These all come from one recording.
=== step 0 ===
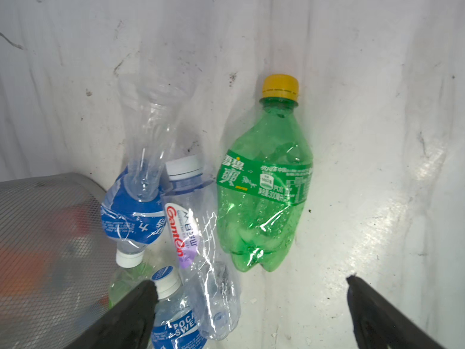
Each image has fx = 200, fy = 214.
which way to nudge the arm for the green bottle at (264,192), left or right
right

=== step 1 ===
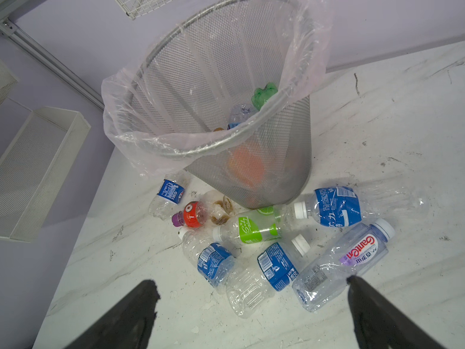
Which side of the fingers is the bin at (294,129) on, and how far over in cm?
6.4 right

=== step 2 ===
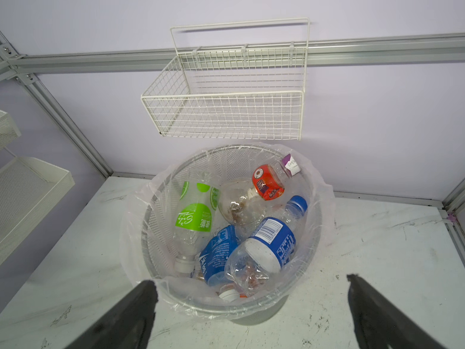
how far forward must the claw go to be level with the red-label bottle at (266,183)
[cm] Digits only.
21.0

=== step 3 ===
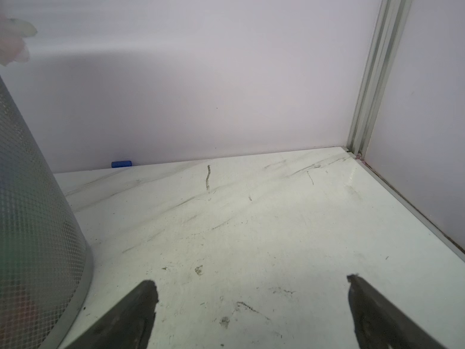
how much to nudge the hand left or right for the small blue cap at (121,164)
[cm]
25.4 left

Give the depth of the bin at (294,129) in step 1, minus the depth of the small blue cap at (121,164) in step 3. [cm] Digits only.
-14.0

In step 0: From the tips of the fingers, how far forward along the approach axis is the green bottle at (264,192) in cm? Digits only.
7.7

